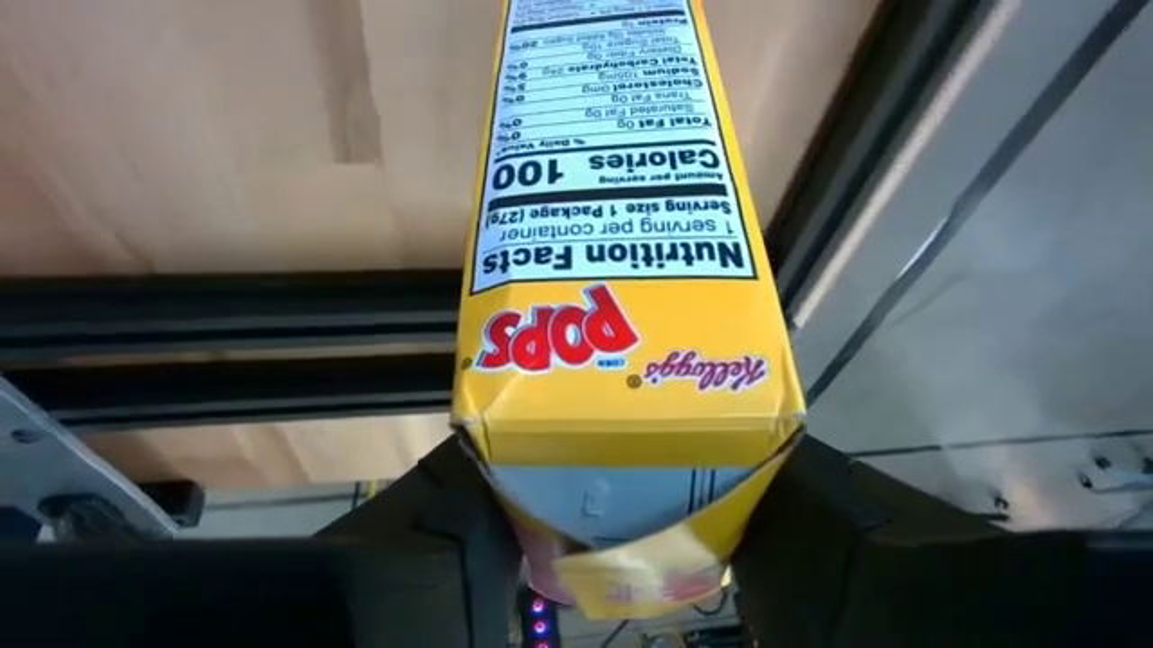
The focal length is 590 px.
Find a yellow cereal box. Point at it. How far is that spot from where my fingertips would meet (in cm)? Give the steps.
Where the fingertips would meet: pixel (630, 418), depth: about 10.9 cm
Yellow cereal box: pixel (631, 402), depth: about 6.4 cm
Ahead = object depth - fingertip depth = 6.4 - 10.9 = -4.5 cm
Right of the fingertips: about -0.4 cm
Down from the fingertips: about -0.9 cm
Distance = sqrt(ahead^2 + right^2 + down^2) = sqrt((-4.5)^2 + (-0.4)^2 + (-0.9)^2) = 4.6 cm
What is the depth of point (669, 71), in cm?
9.2
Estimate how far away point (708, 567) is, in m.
0.083
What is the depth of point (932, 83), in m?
0.164
